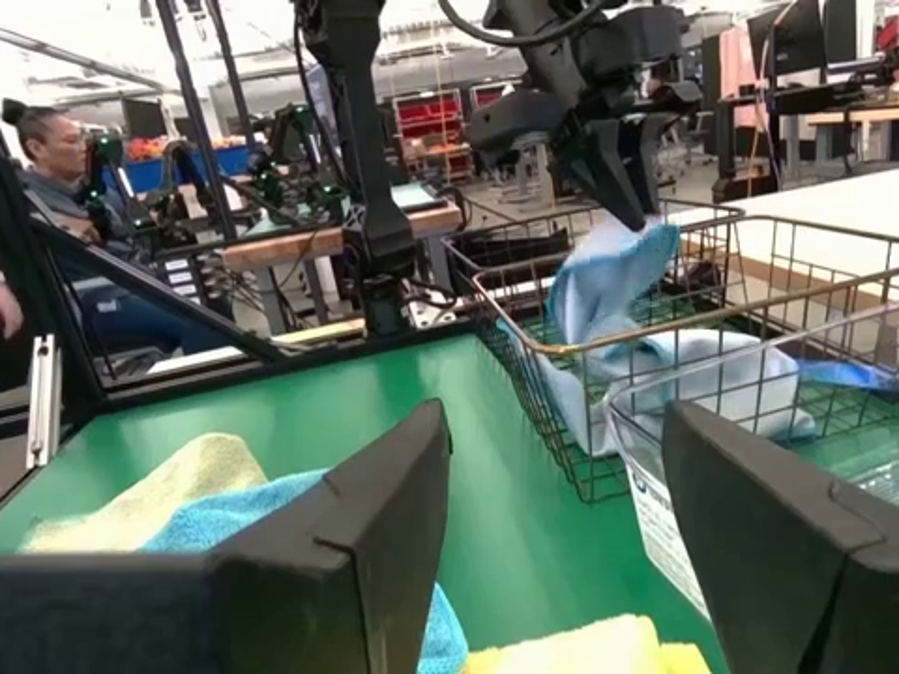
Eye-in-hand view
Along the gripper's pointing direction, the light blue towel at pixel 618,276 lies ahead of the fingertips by 0.316 meters.
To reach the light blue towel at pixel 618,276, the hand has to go right.
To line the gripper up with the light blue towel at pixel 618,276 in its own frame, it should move 0.073 meters right and 0.053 meters down.
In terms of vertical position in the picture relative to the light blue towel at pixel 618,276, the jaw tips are further down.
